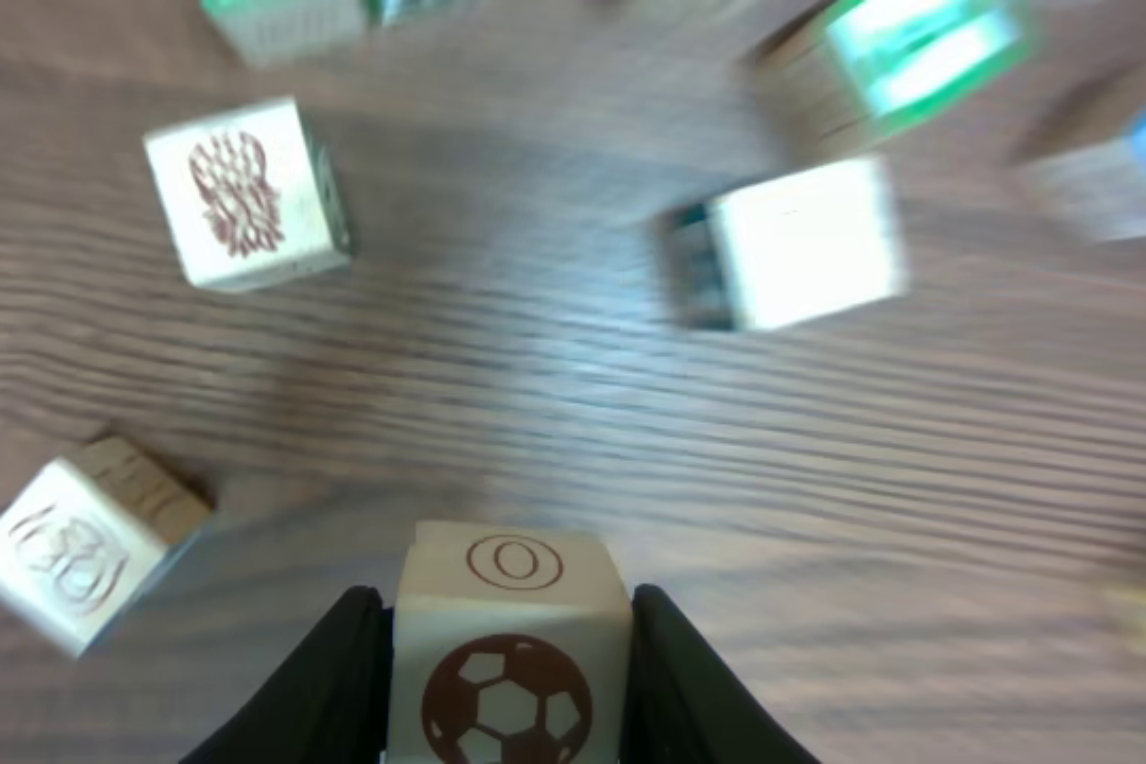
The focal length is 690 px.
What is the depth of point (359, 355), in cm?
16.8
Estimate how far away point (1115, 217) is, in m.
0.167
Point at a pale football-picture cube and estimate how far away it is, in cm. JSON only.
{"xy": [510, 624], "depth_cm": 8.1}
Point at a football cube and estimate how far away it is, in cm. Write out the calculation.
Pixel: (510, 684)
Opposite edges: (393, 641), (628, 656)
Span in pixels = √((628 − 393)² + (656 − 641)²) = 235 px
True span ≈ 2.8 cm
Depth = focal length × true span / span in pixels = 690 × 2.8 / 235 = 8.2 cm
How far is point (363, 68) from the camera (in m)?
0.162
